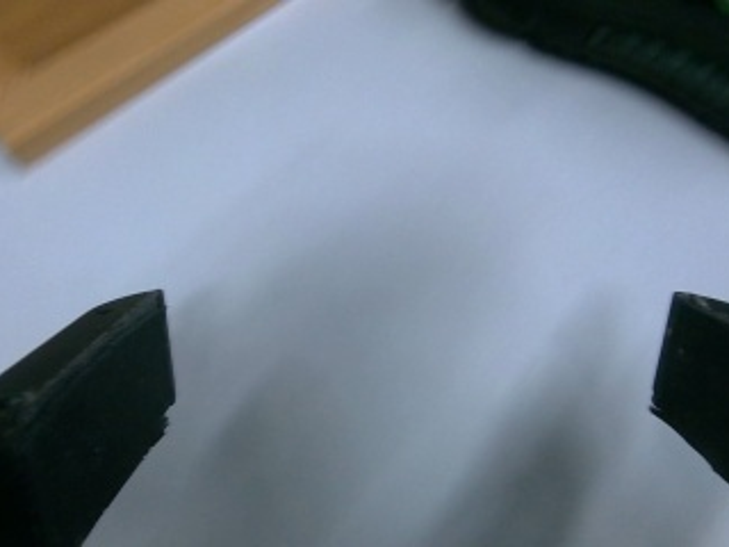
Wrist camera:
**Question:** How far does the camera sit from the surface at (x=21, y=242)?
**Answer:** Roughly 13.3 cm

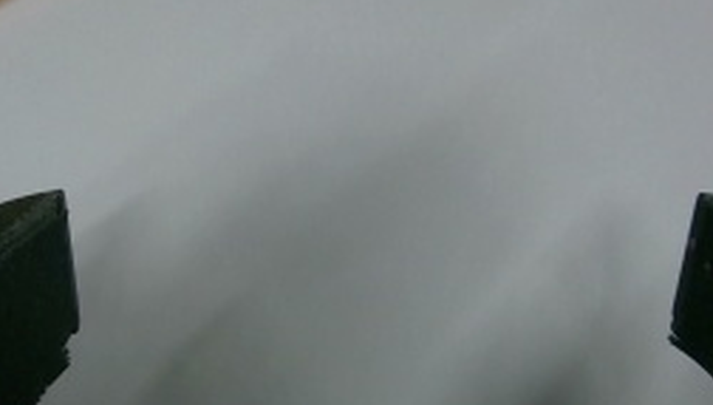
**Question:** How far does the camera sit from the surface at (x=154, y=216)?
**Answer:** Roughly 13.0 cm

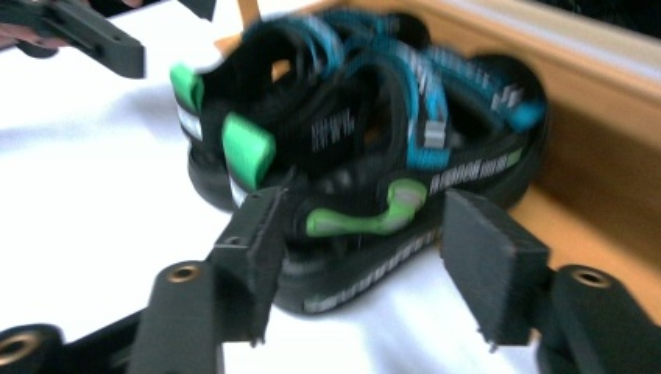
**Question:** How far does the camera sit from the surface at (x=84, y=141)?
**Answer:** Roughly 28.2 cm

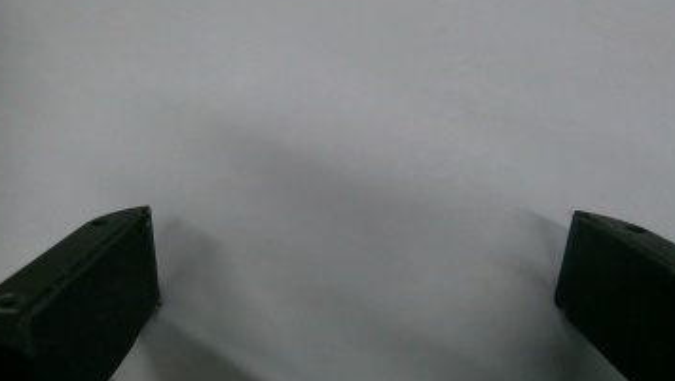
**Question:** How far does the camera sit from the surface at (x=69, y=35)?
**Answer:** Roughly 13.1 cm

